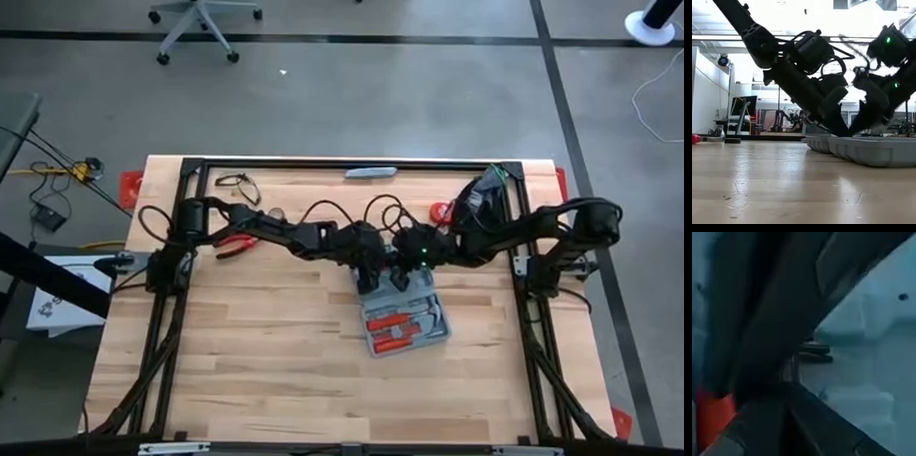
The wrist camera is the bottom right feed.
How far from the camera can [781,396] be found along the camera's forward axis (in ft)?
0.31

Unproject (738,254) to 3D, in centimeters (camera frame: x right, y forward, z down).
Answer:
(-1.1, 6.8, -1.5)

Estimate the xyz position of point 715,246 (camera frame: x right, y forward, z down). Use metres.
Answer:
(-0.015, 0.069, -0.017)

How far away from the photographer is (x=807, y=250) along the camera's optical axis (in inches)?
2.57

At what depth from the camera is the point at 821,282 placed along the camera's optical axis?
0.07 meters

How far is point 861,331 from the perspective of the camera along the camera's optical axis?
0.14 metres

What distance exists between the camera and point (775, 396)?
3.76 inches

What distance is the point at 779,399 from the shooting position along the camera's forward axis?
95mm

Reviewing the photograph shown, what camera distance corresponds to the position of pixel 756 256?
6.9 centimetres

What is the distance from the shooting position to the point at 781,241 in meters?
0.07

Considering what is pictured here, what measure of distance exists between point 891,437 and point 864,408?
1.1 cm

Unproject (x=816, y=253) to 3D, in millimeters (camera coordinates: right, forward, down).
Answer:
(2, 65, -14)

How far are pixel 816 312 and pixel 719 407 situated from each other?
3.8 cm

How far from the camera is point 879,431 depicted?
123 millimetres
